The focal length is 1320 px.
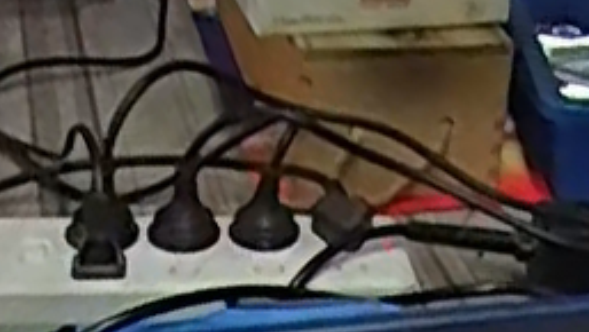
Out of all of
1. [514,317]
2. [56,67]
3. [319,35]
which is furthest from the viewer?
[56,67]

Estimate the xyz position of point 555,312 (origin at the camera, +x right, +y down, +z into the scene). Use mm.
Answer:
(111, 62, 553)

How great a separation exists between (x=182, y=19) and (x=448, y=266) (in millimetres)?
340

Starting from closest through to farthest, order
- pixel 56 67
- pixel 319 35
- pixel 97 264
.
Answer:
pixel 97 264 < pixel 319 35 < pixel 56 67

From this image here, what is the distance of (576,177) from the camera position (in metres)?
0.75

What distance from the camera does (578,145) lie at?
737 millimetres

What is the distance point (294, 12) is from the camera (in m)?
0.70

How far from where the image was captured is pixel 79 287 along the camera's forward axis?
2.082ft

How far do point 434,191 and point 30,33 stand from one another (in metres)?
0.32

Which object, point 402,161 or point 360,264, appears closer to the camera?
point 360,264

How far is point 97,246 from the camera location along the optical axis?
0.64 meters

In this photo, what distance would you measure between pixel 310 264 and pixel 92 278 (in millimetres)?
103

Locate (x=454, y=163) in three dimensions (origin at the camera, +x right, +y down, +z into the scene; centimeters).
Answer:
(9.2, -0.1, 75.4)

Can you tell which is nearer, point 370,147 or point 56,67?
point 370,147

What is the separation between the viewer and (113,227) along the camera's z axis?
64.7 centimetres

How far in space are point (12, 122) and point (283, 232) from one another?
0.754 ft

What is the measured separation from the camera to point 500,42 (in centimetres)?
72.6

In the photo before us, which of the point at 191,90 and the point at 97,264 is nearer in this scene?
the point at 97,264

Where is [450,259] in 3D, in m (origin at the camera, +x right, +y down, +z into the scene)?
(0.083, 0.050, 0.703)

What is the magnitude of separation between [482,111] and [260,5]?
0.467 ft

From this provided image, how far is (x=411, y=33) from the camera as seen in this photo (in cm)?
72.4

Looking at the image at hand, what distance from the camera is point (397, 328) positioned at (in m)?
0.54

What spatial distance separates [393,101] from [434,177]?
0.200 feet
